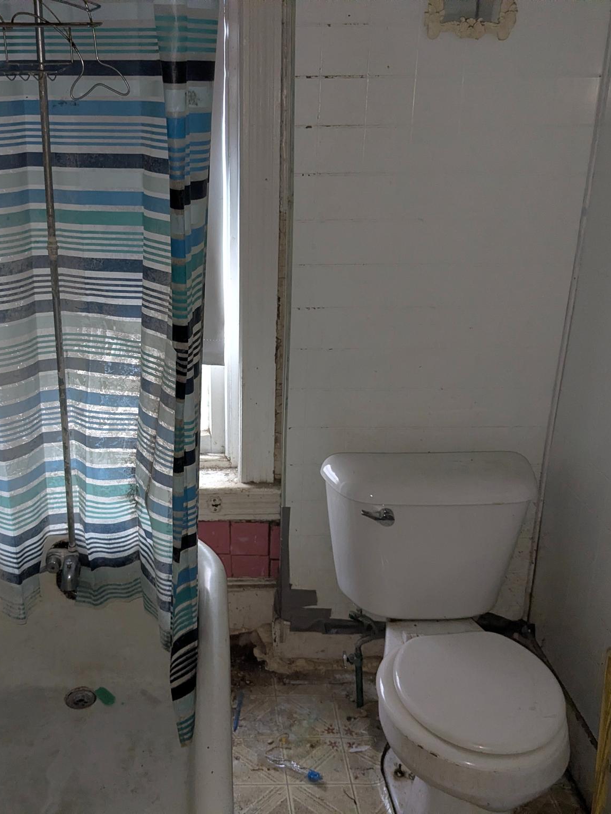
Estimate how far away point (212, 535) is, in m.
2.298
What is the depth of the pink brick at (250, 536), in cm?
230.2
